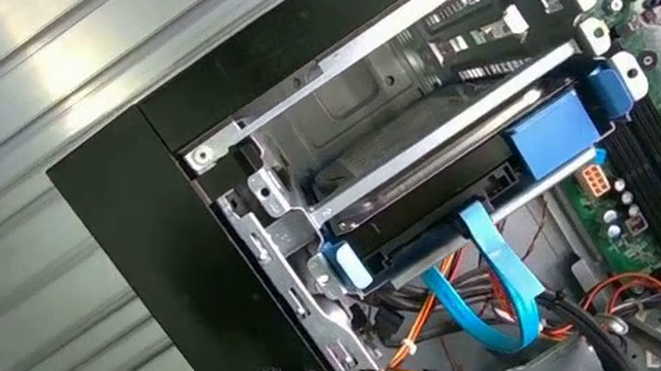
Sweeping the bright blue caddy handle closer to the disk: fingers go on which side of the bright blue caddy handle, right or left, in the camera view?
=> Right.
If the arm swaps the places of the bright blue caddy handle and the disk, which way does the bright blue caddy handle travel in the image, right or left?
=> Left.
If a level laser beam moves upward across the image from its bottom, which of the bright blue caddy handle or the disk does it cross first?
=> The disk.
